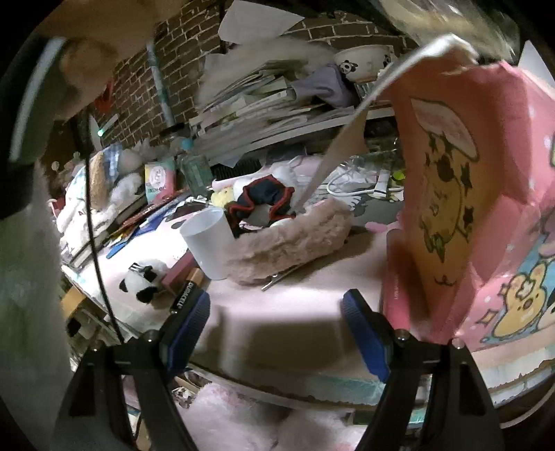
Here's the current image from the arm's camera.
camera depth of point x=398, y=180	23.6 cm
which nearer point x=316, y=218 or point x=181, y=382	point x=316, y=218
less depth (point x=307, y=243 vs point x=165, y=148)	point x=307, y=243
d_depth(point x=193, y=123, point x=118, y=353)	39.1 cm
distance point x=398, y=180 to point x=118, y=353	30.8 cm
